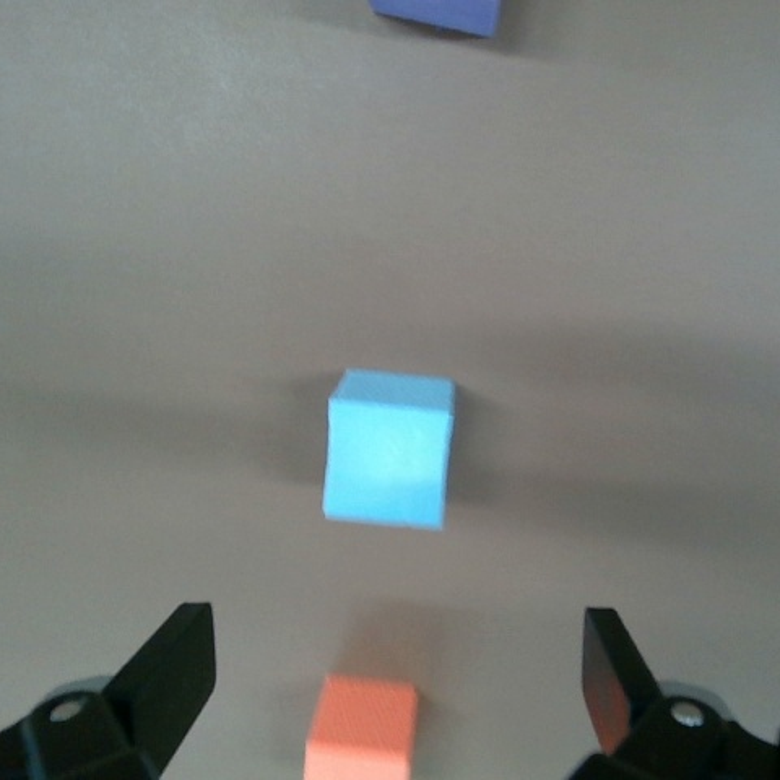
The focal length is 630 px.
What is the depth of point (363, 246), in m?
0.34
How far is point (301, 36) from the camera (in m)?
0.31
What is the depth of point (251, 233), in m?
0.34
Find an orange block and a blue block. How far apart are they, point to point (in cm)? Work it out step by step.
Orange block: pixel (363, 733), depth ≈ 37.7 cm
Blue block: pixel (390, 450), depth ≈ 30.4 cm
Difference in the image plane ≈ 17.9 cm
Depth difference = 37.7 - 30.4 = 7.3 cm
Total distance = √(difference in the image plane² + depth difference²) = √(17.9² + 7.3²) = 19.3 cm
